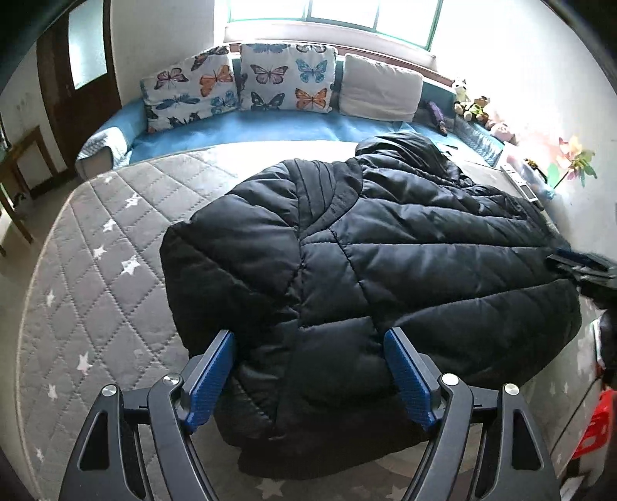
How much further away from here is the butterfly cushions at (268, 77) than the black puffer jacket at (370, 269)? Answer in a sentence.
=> The depth of the butterfly cushions at (268, 77) exceeds that of the black puffer jacket at (370, 269) by 130 cm.
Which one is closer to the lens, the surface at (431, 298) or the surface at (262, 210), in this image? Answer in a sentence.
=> Of the surface at (431, 298) and the surface at (262, 210), nearest the camera position is the surface at (431, 298).
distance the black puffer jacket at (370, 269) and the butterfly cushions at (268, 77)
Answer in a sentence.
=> As the crow flies, the black puffer jacket at (370, 269) to the butterfly cushions at (268, 77) is 206 cm.
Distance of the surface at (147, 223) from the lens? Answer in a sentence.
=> In camera coordinates, the surface at (147, 223) has a depth of 30 cm.
